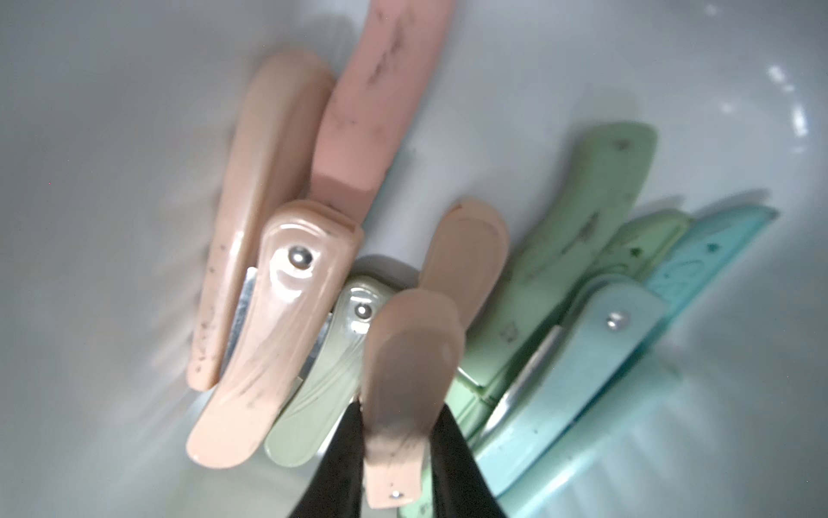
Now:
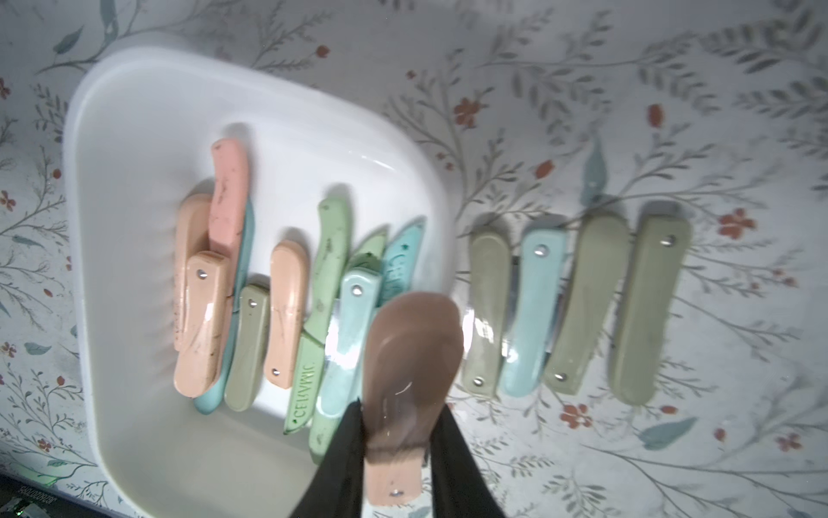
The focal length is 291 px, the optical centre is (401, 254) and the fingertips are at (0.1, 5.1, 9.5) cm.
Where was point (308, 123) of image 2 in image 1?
out of view
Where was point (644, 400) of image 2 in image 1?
out of view
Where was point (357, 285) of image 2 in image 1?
[620, 311]
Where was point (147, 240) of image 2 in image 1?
[175, 159]
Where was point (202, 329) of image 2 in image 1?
[274, 365]
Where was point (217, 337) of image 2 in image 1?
[295, 378]
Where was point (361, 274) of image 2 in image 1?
[634, 292]
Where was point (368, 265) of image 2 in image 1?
[625, 270]
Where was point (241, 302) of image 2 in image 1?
[338, 307]
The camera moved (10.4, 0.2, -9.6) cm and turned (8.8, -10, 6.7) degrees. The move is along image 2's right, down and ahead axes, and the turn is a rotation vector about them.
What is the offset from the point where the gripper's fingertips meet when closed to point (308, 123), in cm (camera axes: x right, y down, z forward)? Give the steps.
In image 1: out of view, so can't triangulate
Depth by eye ≈ 16.0 cm
Right of the camera ≈ -5.1 cm
Down from the camera ≈ -6.7 cm
From the fingertips = (right, down, depth) - fingertips = (-5.1, -6.7, 16.0) - (0.1, 5.1, 9.5) = (-5.2, -11.8, 6.5) cm
If I closed now, would that point be between the fingertips? no
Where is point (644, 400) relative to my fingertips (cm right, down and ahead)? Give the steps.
In image 1: out of view, so can't triangulate
Depth by eye ≈ 16.1 cm
Right of the camera ≈ 13.5 cm
Down from the camera ≈ 7.6 cm
From the fingertips = (right, down, depth) - fingertips = (13.5, 7.6, 16.1) - (0.1, 5.1, 9.5) = (13.4, 2.5, 6.6) cm
If I closed now, would that point be between the fingertips? no
